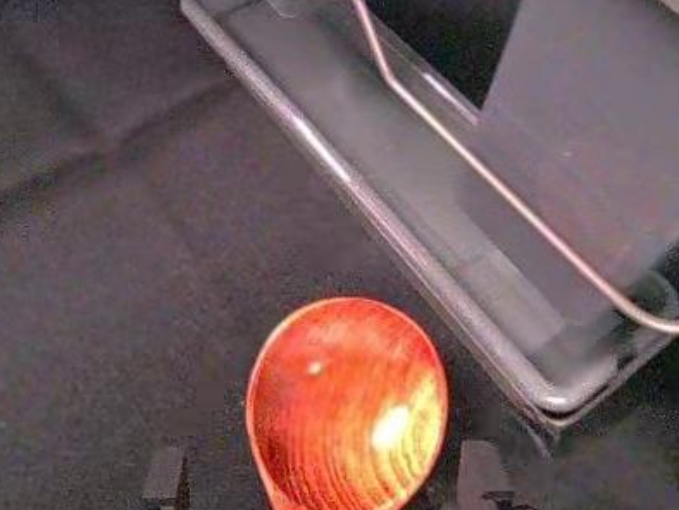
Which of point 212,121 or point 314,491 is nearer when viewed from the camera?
point 314,491

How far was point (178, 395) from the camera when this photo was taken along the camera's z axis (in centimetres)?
22.8

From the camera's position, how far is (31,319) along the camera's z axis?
235 mm

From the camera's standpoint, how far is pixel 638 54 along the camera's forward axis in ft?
0.45

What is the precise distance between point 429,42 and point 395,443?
7.36 inches

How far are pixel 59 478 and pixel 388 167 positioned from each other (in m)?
0.16

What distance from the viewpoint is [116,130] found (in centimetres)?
27.6

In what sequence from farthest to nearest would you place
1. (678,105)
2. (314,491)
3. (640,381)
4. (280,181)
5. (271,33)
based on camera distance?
(271,33), (280,181), (640,381), (314,491), (678,105)

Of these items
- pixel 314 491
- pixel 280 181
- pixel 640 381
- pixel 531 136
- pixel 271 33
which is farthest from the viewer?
pixel 271 33

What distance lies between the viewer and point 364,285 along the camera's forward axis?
0.824 ft

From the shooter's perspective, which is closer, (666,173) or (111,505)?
(666,173)

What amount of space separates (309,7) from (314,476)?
0.546ft

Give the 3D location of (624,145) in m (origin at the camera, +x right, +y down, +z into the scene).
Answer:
(0.062, -0.024, 0.152)

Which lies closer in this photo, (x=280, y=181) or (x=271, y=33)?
(x=280, y=181)

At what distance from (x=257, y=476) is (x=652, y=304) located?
14.4cm

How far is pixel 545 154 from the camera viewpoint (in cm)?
17.5

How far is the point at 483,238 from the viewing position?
0.824ft

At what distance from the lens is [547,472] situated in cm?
22.5

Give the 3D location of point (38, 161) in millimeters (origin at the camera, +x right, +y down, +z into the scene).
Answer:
(-123, -38, 266)

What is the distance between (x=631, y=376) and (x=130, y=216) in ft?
0.62

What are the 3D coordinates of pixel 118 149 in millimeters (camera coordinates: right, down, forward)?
(-92, -44, 272)

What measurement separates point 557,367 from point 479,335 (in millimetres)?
26

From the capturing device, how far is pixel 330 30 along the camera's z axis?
0.972 feet
